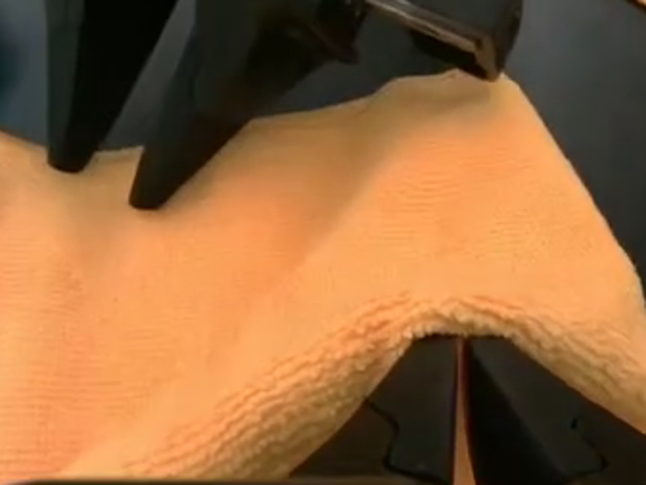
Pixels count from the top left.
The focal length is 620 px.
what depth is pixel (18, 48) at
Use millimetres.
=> 274 millimetres
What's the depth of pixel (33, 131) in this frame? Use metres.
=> 0.241 metres
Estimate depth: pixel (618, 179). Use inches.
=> 7.8 inches
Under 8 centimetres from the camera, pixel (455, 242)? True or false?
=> false
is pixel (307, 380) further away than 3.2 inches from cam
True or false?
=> true
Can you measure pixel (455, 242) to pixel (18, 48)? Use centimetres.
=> 21.8 centimetres
